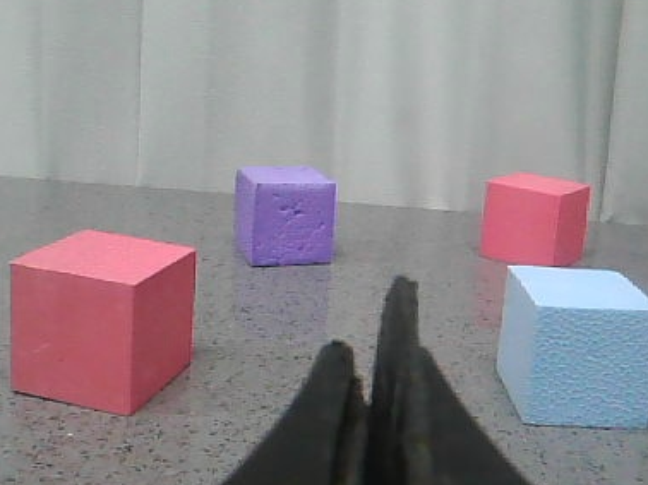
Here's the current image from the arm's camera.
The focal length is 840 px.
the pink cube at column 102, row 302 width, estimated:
79 mm.
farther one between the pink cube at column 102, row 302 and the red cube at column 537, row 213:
The red cube.
